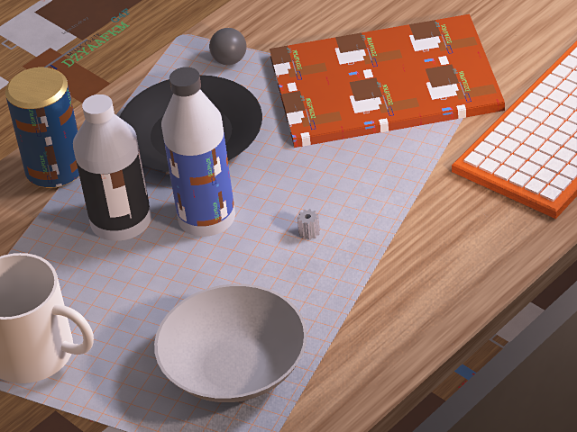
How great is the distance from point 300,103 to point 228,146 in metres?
0.099

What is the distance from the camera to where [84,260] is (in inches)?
75.05

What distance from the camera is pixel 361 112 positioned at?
201.8 cm

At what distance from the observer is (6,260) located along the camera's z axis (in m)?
1.790

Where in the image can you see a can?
(43, 126)

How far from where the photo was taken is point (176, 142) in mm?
1830

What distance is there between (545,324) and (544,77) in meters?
0.628

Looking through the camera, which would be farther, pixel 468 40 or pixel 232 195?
pixel 468 40

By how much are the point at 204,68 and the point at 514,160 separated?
0.395m

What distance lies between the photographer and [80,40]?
10.915 feet

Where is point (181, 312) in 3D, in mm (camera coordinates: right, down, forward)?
(-104, 95, 1794)

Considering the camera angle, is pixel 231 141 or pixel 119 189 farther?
pixel 231 141

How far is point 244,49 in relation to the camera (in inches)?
82.61

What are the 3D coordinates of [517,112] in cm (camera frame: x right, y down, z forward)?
(24.9, -11.2, 199.3)

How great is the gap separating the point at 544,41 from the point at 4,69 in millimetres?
1431

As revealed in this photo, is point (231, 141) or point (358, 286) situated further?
point (231, 141)

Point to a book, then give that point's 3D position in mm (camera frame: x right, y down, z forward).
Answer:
(385, 80), at (108, -152, 2054)

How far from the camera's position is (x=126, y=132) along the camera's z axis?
6.087ft

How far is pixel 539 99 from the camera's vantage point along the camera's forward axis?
200.4 cm
